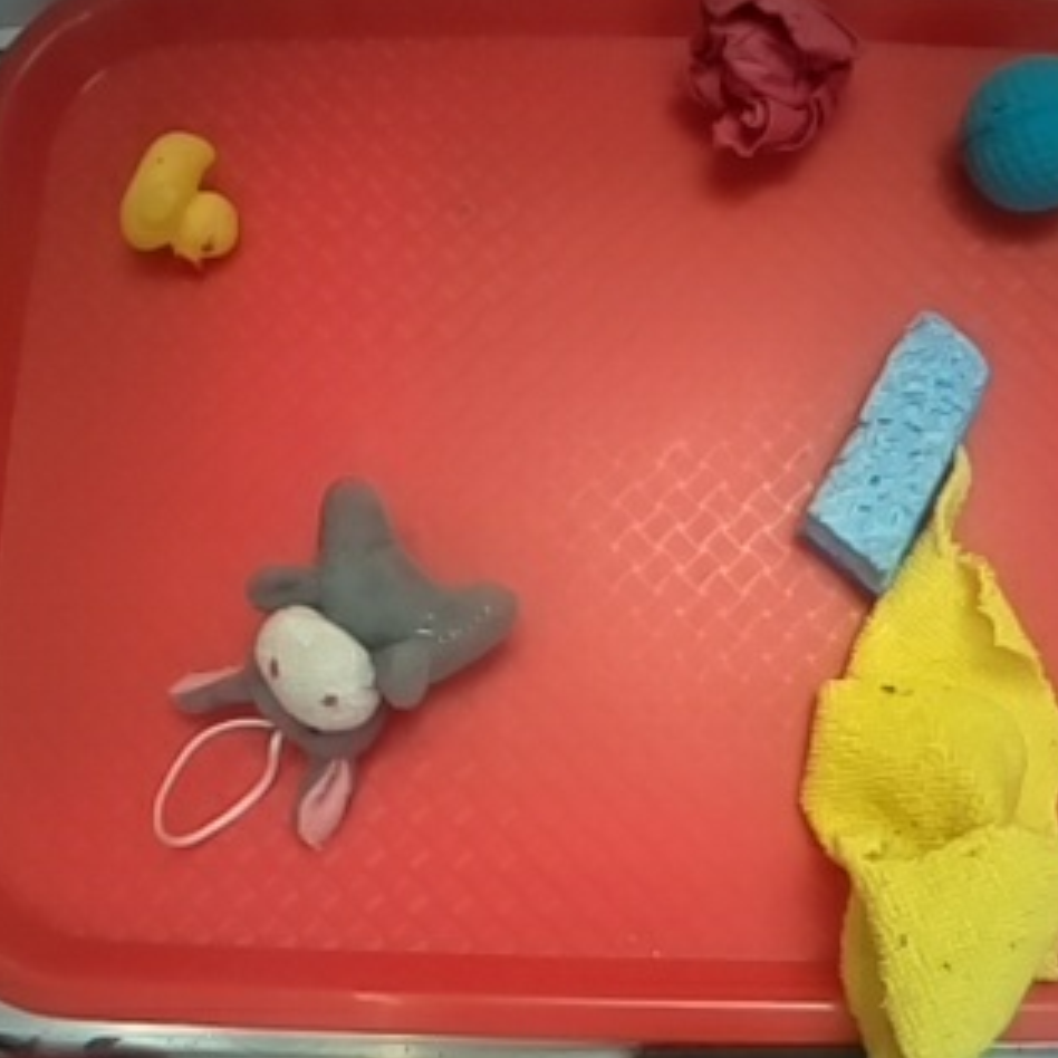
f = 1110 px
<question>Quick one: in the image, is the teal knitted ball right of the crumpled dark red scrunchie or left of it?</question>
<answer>right</answer>
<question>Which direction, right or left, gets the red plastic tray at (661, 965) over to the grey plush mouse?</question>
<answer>left</answer>
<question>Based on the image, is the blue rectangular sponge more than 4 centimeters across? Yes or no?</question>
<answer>no</answer>
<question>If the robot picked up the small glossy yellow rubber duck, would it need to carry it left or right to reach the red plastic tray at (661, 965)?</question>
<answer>right</answer>
